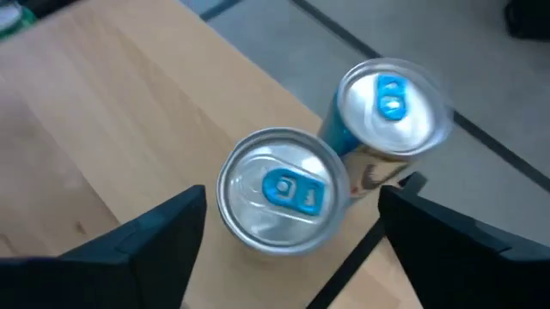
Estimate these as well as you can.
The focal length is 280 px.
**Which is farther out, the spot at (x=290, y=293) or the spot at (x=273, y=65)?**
The spot at (x=273, y=65)

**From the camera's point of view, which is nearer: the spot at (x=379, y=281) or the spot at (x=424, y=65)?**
The spot at (x=379, y=281)

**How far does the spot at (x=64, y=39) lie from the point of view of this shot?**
~30 cm

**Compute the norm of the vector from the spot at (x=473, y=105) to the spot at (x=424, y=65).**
~35 cm

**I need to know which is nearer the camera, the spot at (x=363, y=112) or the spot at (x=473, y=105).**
The spot at (x=363, y=112)

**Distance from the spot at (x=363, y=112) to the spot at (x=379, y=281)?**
~21 cm

